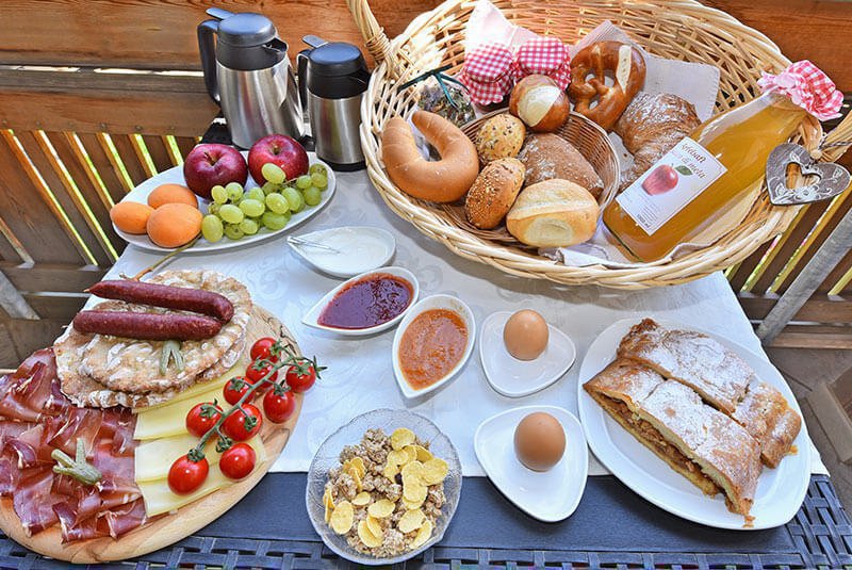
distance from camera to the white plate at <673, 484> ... 23 inches
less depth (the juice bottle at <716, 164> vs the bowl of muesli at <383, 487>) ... the bowl of muesli
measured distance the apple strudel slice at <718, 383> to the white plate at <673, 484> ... 4 inches
